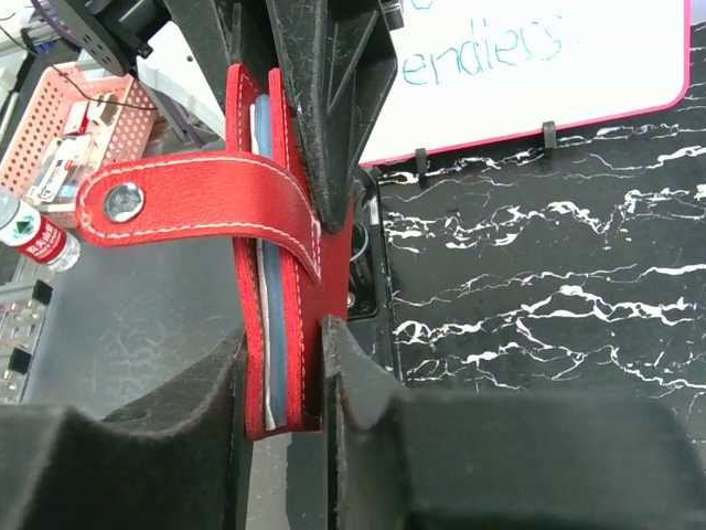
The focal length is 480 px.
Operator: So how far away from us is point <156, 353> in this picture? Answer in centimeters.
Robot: About 58 cm.
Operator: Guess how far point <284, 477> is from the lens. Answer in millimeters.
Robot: About 472 mm.
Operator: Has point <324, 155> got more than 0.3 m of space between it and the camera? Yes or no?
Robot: No.
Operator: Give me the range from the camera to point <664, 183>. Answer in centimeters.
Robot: About 55 cm.
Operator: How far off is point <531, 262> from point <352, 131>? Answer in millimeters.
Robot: About 413 mm.
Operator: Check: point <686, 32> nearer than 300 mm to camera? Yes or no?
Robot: No.
